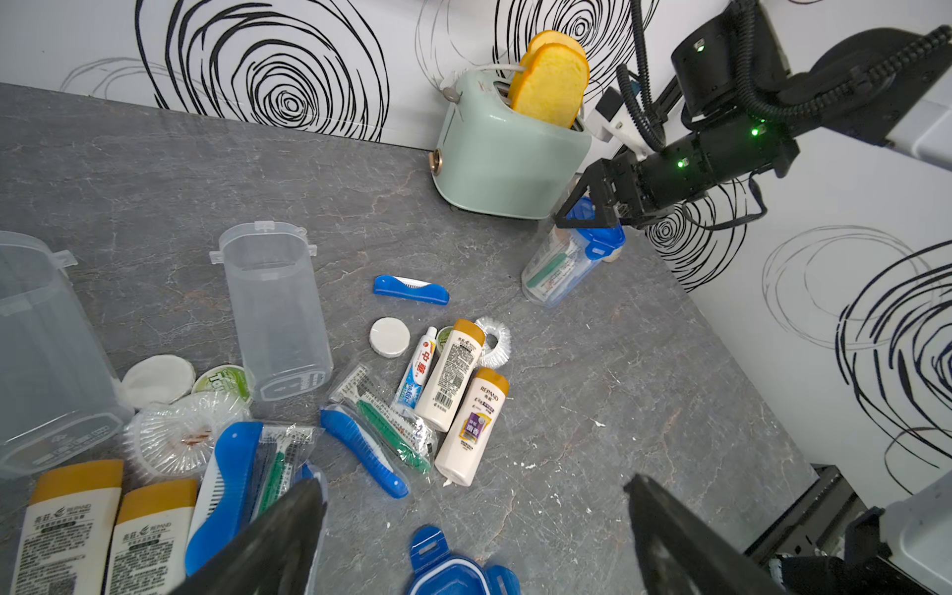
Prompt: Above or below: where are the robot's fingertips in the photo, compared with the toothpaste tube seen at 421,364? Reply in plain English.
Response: In the photo, the robot's fingertips are below the toothpaste tube seen at 421,364.

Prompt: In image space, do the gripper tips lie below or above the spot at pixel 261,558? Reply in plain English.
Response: In the 2D image, the gripper tips are above the spot at pixel 261,558.

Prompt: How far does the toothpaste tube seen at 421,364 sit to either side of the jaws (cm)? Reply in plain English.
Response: The lateral move that lines the hand up with the toothpaste tube seen at 421,364 is 5.7cm to the left.

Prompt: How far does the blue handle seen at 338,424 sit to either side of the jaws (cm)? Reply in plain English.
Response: The lateral move that lines the hand up with the blue handle seen at 338,424 is 12.2cm to the left.

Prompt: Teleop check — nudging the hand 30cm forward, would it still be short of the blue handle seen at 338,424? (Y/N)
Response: N

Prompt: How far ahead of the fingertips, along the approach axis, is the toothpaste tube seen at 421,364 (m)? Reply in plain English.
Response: The along-axis distance from the fingertips to the toothpaste tube seen at 421,364 works out to 0.238m.

